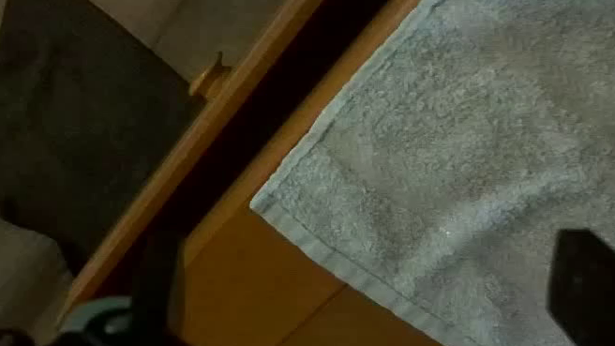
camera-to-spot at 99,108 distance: 141.1 cm.
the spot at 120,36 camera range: 133.3 cm.
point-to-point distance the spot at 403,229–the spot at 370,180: 3.5 cm.
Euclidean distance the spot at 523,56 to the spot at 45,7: 120.5 cm.
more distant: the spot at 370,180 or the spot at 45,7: The spot at 45,7.
